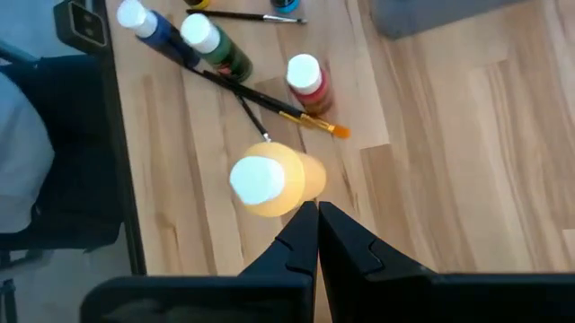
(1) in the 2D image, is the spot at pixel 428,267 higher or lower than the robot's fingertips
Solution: Lower
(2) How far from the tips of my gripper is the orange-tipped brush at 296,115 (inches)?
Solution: 8.9 in
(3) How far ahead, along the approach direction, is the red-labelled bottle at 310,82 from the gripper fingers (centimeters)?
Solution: 13.8 cm
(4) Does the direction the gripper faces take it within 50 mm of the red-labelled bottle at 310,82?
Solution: Yes
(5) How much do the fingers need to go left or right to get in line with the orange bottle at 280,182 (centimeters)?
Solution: 1.8 cm to the left
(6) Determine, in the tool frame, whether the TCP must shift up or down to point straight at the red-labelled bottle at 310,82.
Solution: Up
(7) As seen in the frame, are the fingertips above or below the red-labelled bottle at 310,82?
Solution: Below
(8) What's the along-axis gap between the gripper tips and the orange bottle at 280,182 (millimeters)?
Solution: 58 mm
